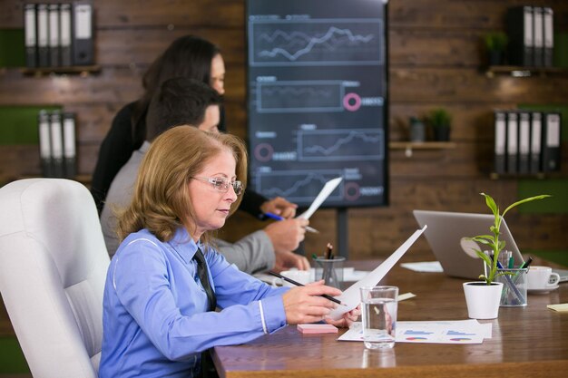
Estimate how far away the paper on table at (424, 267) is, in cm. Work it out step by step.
Endpoints: (401, 266), (441, 267)
Actual size ≈ 13.4 cm
Size in pixels = √((441 - 401)² + (267 - 266)²) = 40 px
Focal length ≈ 860 px
Depth = focal length · actual size / size in pixels = 860 · 13.4 / 40 = 288.1 cm
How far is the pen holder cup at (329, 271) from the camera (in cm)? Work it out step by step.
Endpoints: (336, 256), (336, 288)
Actual size ≈ 8.2 cm
Size in pixels = 288 - 256 = 32 px
Depth = focal length · actual size / size in pixels = 860 · 8.2 / 32 = 220.4 cm
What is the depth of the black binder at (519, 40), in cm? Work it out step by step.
Endpoints: (519, 6), (519, 65)
Actual size ≈ 33.2 cm
Size in pixels = 65 - 6 = 59 px
Depth = focal length · actual size / size in pixels = 860 · 33.2 / 59 = 483.9 cm
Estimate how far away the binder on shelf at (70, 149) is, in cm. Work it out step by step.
Endpoints: (69, 112), (71, 178)
Actual size ≈ 35.4 cm
Size in pixels = √((71 - 69)² + (178 - 112)²) = 66 px
Depth = focal length · actual size / size in pixels = 860 · 35.4 / 66 = 461.3 cm
